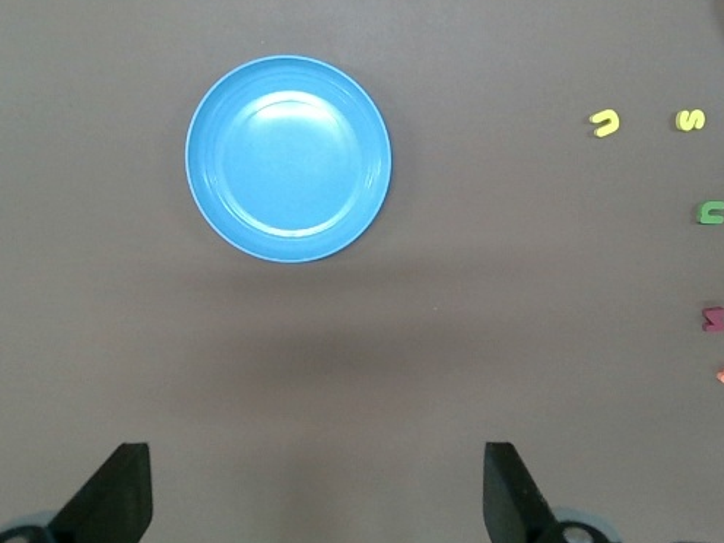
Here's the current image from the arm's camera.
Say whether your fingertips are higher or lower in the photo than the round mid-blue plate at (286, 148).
The fingertips are lower in the photo.
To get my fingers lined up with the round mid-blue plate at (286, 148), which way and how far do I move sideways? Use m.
Just about 0.058 m left.
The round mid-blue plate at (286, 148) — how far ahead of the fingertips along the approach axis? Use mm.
Around 408 mm forward.
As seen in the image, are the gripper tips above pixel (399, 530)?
Yes.
